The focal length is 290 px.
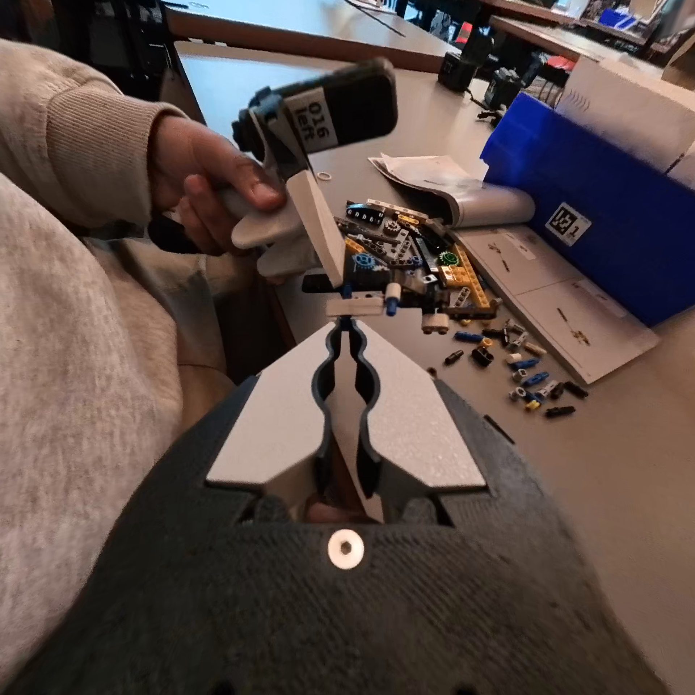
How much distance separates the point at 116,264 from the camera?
0.816 ft

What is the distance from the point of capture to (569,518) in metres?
0.17

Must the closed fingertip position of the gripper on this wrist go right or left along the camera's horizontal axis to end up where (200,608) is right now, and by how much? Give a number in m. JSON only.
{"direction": "left", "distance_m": 0.022}

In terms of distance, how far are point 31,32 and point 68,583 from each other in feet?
4.70

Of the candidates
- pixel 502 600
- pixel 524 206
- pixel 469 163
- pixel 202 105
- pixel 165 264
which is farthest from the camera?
pixel 469 163

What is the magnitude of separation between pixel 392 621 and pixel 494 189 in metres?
0.41

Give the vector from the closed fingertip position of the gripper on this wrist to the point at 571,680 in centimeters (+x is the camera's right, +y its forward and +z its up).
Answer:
(2.9, -11.5, -5.7)

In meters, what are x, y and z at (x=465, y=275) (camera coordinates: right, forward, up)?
(0.110, 0.273, 0.067)

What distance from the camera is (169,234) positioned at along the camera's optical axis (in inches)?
8.03

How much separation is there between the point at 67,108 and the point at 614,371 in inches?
17.13

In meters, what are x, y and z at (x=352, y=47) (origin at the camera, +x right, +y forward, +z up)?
(0.012, 0.640, 0.658)

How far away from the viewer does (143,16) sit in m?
0.61

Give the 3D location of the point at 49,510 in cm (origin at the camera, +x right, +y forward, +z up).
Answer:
(-11.1, 10.9, -6.1)

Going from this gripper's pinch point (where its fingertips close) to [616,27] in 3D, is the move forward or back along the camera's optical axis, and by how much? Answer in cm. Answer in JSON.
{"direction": "forward", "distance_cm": 272.7}

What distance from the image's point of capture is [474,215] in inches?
11.92

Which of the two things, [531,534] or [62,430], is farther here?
[62,430]

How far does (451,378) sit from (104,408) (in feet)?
0.67

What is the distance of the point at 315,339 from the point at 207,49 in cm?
70.5

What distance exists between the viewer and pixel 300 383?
9.2 cm

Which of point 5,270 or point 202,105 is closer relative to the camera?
point 5,270

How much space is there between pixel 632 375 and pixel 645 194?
159 millimetres

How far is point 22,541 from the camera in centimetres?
10.2

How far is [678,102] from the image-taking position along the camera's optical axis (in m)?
0.22

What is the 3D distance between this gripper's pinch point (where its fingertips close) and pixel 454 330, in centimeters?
12.6

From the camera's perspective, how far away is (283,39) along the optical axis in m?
0.58

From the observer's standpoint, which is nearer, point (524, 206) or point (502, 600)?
point (502, 600)

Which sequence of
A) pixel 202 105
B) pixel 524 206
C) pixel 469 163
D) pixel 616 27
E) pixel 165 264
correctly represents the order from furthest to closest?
1. pixel 616 27
2. pixel 469 163
3. pixel 202 105
4. pixel 524 206
5. pixel 165 264
